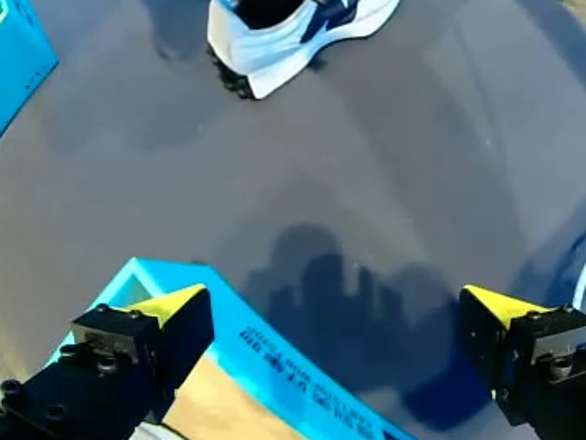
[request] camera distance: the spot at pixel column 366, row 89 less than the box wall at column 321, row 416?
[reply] No
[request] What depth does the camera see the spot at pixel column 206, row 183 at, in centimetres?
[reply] Approximately 36.8 centimetres
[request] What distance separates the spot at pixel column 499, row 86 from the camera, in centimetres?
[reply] Approximately 35.1 centimetres
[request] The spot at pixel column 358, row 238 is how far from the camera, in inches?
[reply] Approximately 13.5 inches
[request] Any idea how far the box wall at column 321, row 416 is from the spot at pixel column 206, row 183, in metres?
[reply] Approximately 0.255 metres
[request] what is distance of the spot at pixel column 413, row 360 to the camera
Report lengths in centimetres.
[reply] Approximately 32.0 centimetres
